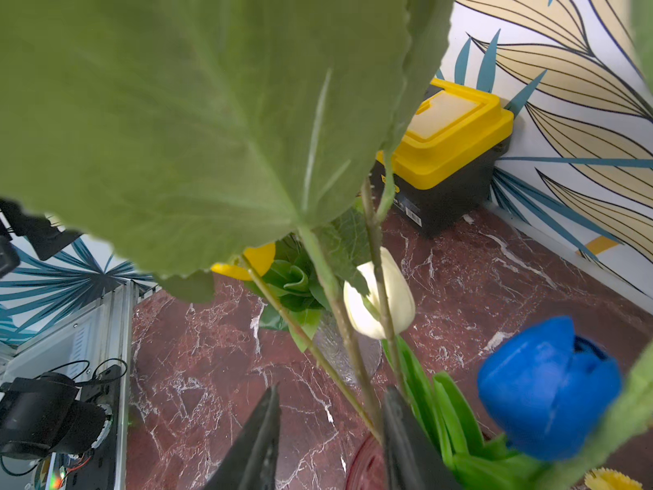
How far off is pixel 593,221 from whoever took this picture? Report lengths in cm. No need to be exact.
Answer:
38 cm
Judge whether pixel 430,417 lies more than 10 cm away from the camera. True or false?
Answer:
true
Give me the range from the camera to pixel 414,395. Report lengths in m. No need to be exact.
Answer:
0.15 m
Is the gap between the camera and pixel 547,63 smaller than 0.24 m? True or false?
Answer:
false
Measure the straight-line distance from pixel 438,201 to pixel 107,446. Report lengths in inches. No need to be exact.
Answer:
25 in
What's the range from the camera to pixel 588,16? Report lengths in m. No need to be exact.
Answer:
0.29 m
